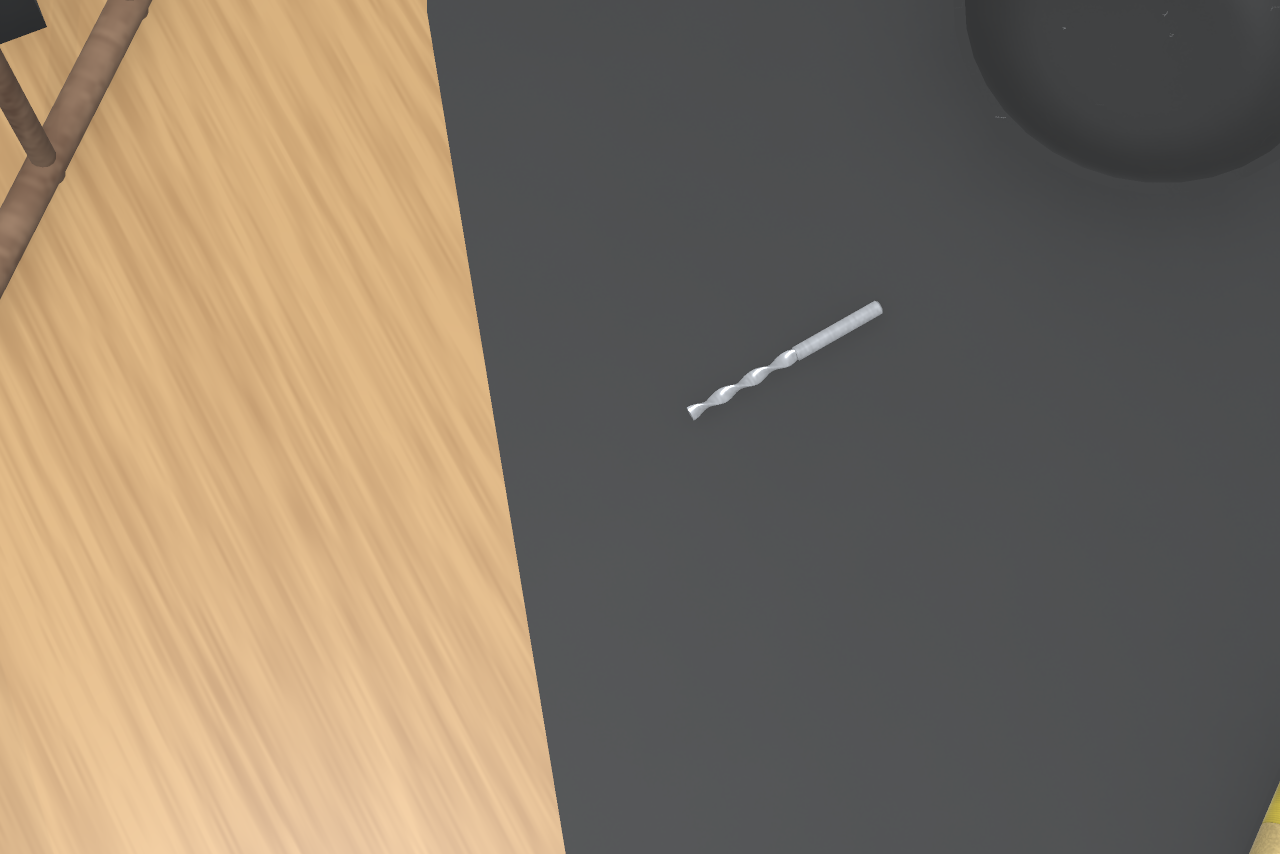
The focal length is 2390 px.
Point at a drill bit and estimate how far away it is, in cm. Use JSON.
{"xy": [791, 356], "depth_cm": 60.7}
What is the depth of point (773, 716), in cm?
58.0
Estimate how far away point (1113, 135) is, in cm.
62.5
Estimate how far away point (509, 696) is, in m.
0.582
